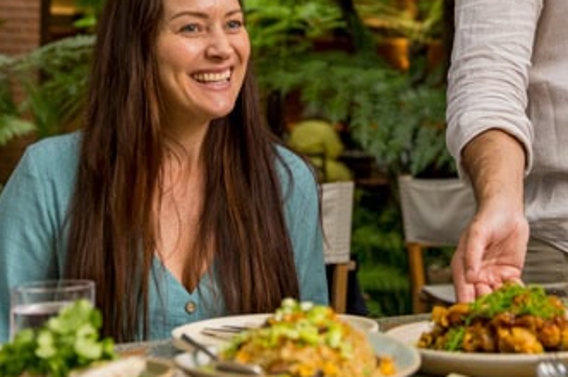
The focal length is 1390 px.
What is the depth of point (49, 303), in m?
1.436
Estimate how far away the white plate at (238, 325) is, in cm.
172.7
